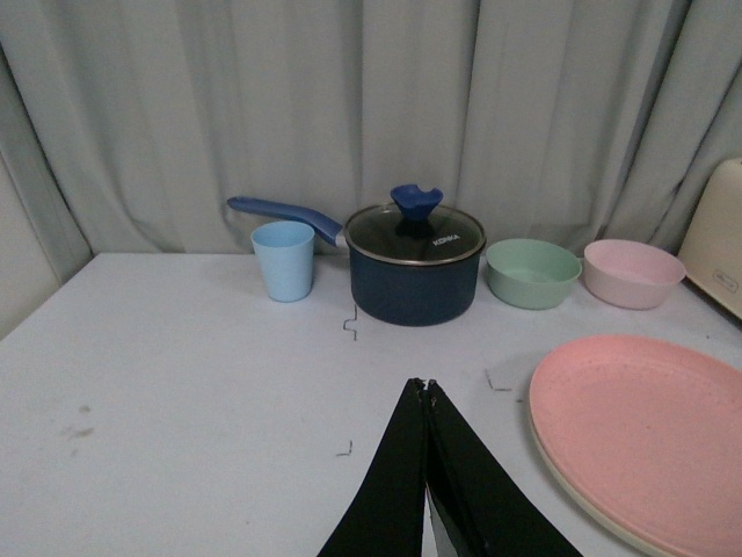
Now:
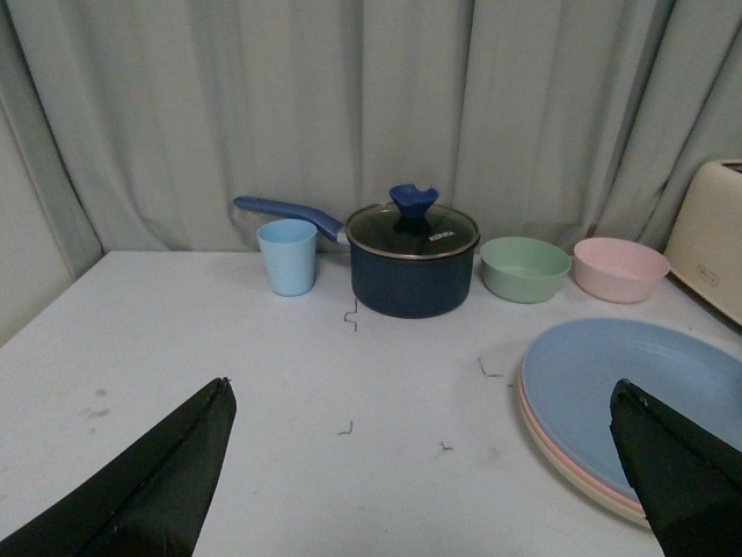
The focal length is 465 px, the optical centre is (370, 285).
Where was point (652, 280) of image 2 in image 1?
[666, 285]
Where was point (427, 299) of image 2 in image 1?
[430, 307]
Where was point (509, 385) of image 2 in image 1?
[518, 401]
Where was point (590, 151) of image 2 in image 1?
[602, 149]
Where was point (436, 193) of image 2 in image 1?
[440, 194]
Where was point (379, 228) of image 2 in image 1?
[380, 230]
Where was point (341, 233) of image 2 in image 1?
[340, 236]
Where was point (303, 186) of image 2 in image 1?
[299, 185]
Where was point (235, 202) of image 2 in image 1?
[229, 203]
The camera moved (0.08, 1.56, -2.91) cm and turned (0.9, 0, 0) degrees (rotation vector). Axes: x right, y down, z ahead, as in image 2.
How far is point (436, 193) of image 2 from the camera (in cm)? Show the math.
In image 1: (440, 194)
Lens distortion: small
Without the rotation = (440, 194) rotated by (-0.9, 0, 0) degrees = (440, 202)
Disparity in y = 202 - 193 = 9 px, too small to triangulate
Estimated depth ≈ 57.2 cm
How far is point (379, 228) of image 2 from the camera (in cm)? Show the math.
In image 1: (380, 230)
Lens distortion: small
Without the rotation = (380, 230) rotated by (-0.9, 0, 0) degrees = (380, 237)
Disparity in y = 237 - 228 = 9 px, too small to triangulate
Estimated depth ≈ 57.7 cm
